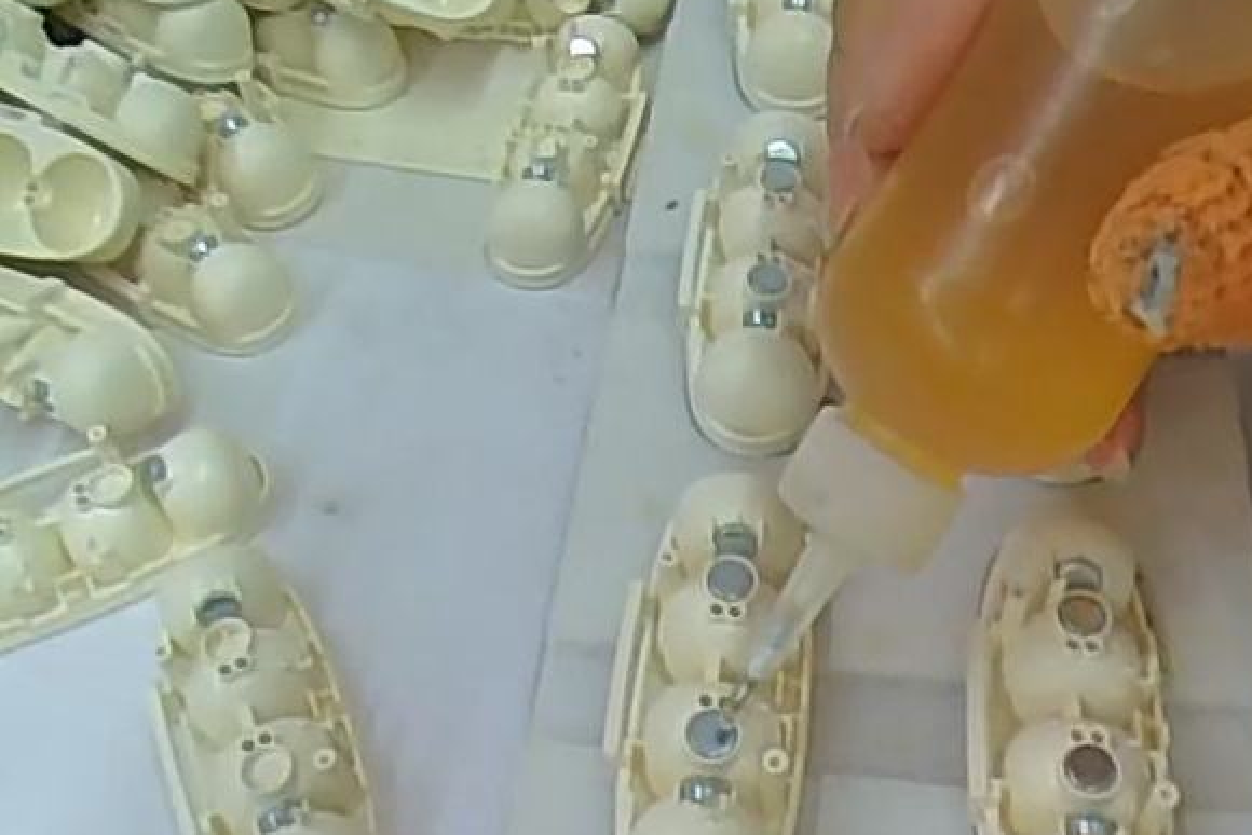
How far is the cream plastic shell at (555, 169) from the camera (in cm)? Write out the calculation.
Edge pixels: (609, 15), (531, 288)
Physical span ~ 5.4 cm
Apparent span = sqrt((609 - 531)**2 + (288 - 15)**2) = 284 px
Focal length ~ 1470 px
Depth = focal length * physical span / apparent span = 1470 * 5.4 / 284 = 28.0 cm
